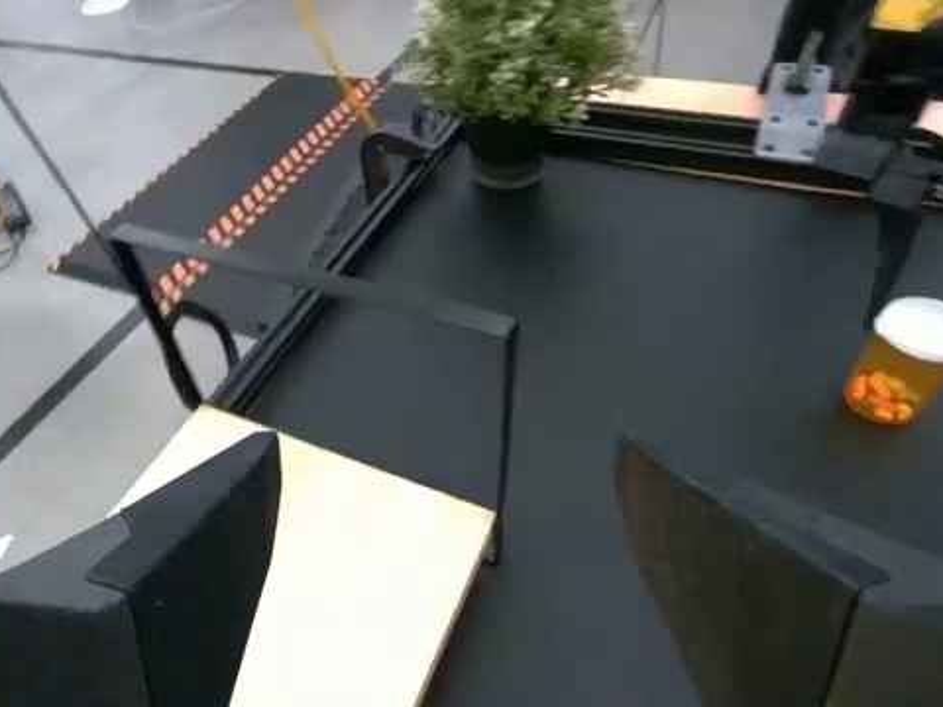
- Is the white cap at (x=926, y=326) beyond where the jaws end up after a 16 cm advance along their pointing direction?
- Yes.
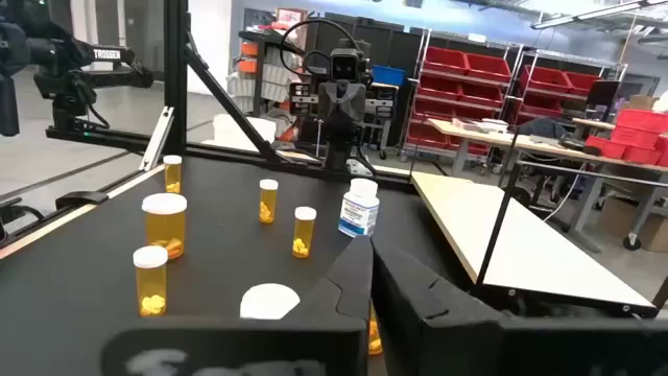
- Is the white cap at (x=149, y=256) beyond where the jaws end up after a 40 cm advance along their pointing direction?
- No.
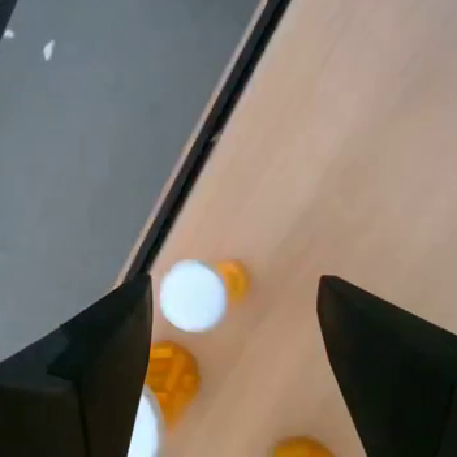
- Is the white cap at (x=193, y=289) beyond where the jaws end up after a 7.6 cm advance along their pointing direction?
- No.
